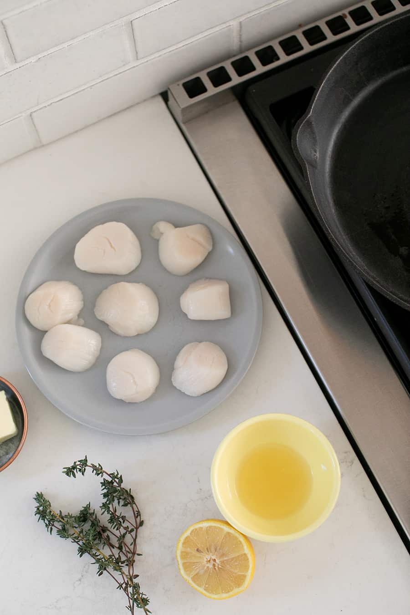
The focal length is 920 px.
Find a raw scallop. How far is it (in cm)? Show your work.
Position in the image: (108, 249)
Opposite edges: (74, 253), (139, 247)
Size in the image = √((139 - 74)² + (253 - 247)²) = 65 px
Physical size ≈ 5.8 cm
Depth = focal length × physical size / size in the image = 920 × 5.8 / 65 = 82.1 cm
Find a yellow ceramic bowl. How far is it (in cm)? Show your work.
Position in the image: (274, 478)
Opposite edges: (213, 459), (337, 495)
Size in the image = √((337 - 213)² + (495 - 459)²) = 129 px
Physical size ≈ 10.5 cm
Depth = focal length × physical size / size in the image = 920 × 10.5 / 129 = 74.9 cm
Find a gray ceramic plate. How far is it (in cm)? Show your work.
Position in the image: (165, 331)
Opposite edges: (45, 396), (239, 244)
Size in the image = √((239 - 45)² + (396 - 244)²) = 246 px
Physical size ≈ 21.6 cm
Depth = focal length × physical size / size in the image = 920 × 21.6 / 246 = 80.8 cm
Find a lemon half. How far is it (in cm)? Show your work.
Position in the image: (216, 559)
Opposite edges: (187, 529), (244, 589)
Size in the image = √((244 - 187)² + (589 - 529)²) = 83 px
Physical size ≈ 6.7 cm
Depth = focal length × physical size / size in the image = 920 × 6.7 / 83 = 74.3 cm
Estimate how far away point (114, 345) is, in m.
0.80
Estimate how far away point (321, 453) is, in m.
0.74
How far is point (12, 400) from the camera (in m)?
0.78
